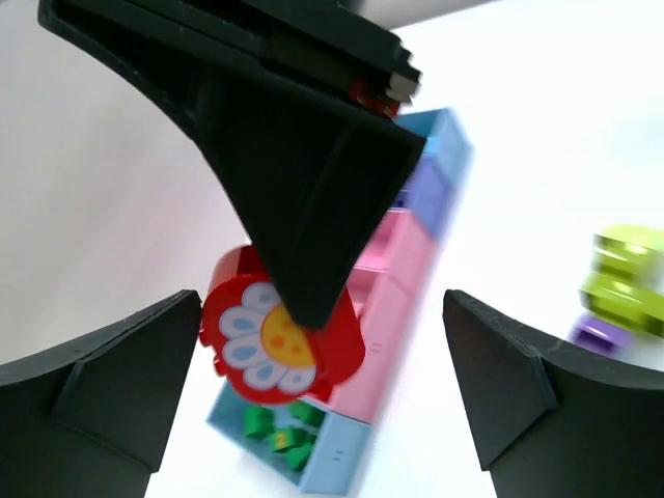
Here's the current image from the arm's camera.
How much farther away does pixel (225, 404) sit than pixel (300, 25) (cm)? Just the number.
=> 37.8
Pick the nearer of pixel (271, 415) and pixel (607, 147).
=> pixel (607, 147)
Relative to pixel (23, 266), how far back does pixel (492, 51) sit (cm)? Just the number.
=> 11.7
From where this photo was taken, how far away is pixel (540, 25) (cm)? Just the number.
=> 57.5
